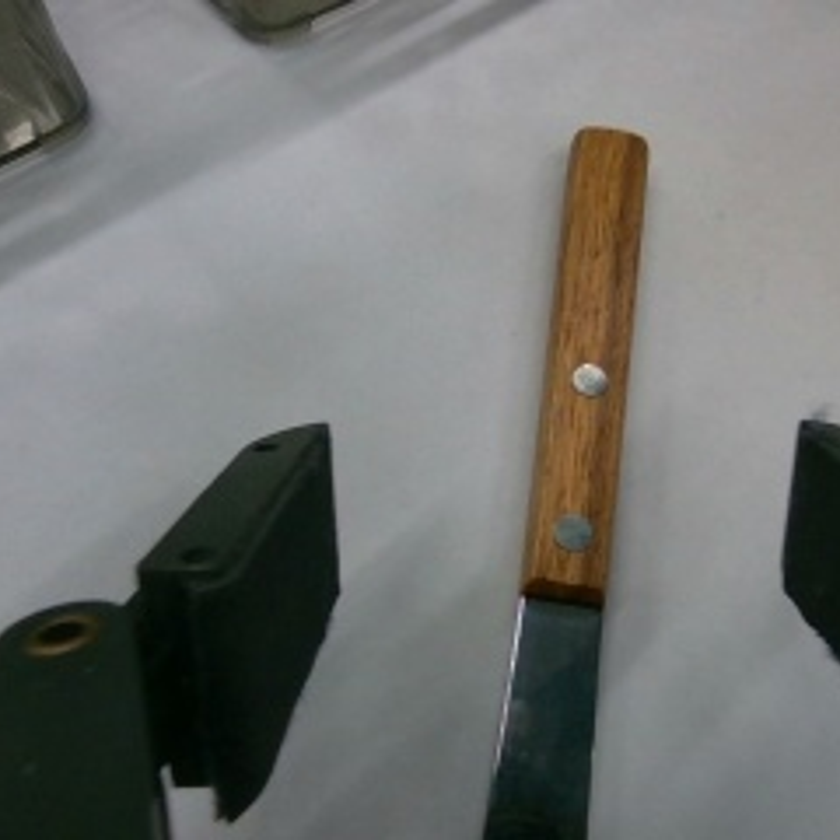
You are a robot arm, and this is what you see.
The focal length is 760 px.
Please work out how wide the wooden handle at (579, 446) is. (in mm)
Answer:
14 millimetres
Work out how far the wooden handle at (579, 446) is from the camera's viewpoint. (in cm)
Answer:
12.6 centimetres
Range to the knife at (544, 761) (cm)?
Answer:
10.9 centimetres
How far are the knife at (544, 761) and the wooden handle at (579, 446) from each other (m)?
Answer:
0.048 metres
